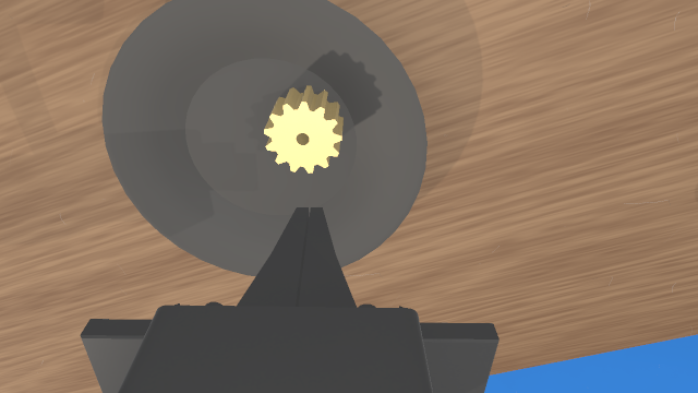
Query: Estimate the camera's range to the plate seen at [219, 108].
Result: 240 mm
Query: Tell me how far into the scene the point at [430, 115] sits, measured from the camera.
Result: 243 mm
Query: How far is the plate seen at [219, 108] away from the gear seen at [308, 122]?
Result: 54 mm
